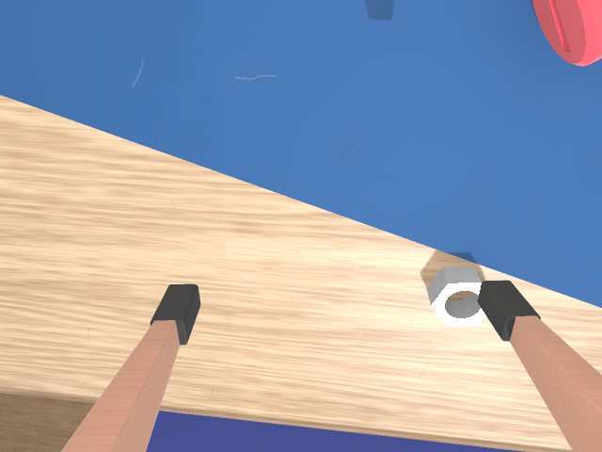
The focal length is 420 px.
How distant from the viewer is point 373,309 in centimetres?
22.2

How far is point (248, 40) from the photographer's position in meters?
0.163

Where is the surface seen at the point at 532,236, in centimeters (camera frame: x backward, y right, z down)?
(-19.1, 10.6, 0.5)

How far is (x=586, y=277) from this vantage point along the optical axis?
19.8 centimetres

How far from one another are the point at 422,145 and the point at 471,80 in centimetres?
3.1

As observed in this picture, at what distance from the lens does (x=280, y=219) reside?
7.95 inches

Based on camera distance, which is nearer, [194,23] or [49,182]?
[194,23]

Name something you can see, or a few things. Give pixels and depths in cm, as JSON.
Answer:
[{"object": "nut", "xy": [458, 308], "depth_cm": 20.9}]

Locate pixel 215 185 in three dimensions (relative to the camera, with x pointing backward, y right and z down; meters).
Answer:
(-0.197, -0.040, -0.019)

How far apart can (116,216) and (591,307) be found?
243mm

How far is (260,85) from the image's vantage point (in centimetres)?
17.1

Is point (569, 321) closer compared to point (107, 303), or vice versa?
point (569, 321)

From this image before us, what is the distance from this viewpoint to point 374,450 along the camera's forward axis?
1.702ft

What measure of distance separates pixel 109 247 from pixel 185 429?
40.7 centimetres

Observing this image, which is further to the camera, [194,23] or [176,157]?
[176,157]

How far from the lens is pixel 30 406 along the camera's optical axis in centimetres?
137.7

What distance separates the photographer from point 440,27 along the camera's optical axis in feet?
0.507

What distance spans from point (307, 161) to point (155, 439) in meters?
0.489
